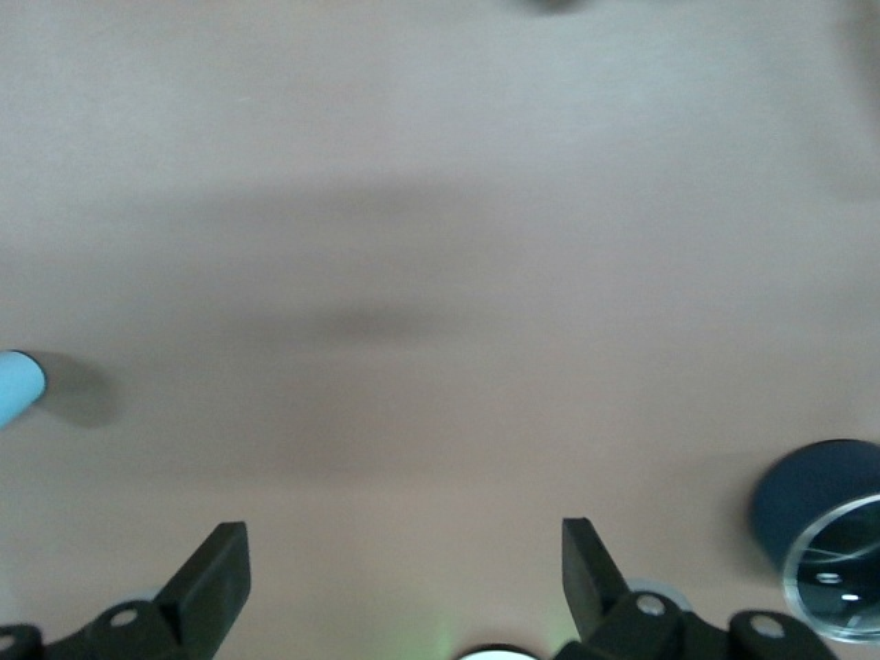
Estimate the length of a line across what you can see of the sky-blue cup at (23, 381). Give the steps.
Physical size ≈ 6.1 cm
Opposite edges: (23, 352), (23, 413)
Size in the image = 413 − 352 = 61 px
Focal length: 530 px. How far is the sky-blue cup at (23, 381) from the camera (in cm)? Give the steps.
Distance from the camera = focal length × physical size ÷ size in the image = 530 × 6.1 ÷ 61 = 53.0 cm
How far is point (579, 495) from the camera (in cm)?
56.6
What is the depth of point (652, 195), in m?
0.452
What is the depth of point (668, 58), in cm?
41.4
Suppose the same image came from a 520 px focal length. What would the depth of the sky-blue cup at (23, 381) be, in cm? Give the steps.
Distance from the camera = focal length × physical size ÷ size in the image = 520 × 6.1 ÷ 61 = 52.0 cm
